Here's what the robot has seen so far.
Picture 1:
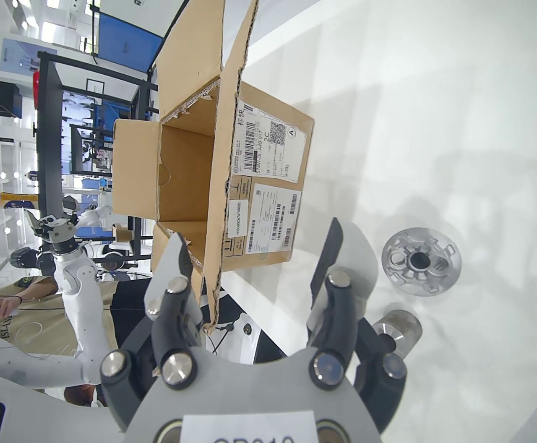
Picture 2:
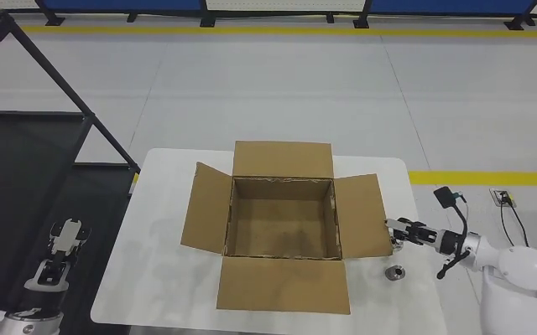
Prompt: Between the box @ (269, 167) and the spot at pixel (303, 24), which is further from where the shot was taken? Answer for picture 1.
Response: The spot at pixel (303, 24).

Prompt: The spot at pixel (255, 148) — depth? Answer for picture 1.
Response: 0.27m.

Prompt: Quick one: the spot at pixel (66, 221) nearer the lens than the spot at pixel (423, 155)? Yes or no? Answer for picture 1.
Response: No.

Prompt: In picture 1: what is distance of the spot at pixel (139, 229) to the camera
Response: 0.92m.

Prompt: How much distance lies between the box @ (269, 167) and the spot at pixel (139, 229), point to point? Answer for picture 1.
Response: 0.86m.

